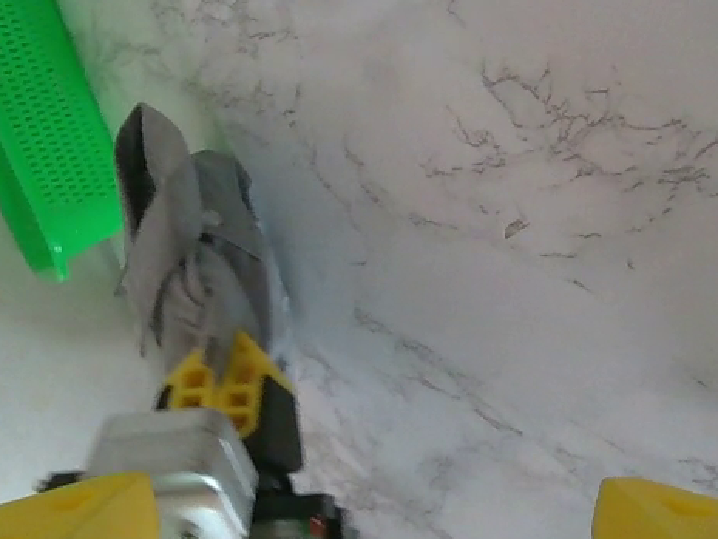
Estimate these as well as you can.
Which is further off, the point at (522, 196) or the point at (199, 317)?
The point at (199, 317)
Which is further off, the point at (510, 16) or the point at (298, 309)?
The point at (298, 309)
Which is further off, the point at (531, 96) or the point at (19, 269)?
The point at (19, 269)
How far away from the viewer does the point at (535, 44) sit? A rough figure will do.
202mm
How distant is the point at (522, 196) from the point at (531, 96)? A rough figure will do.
39mm
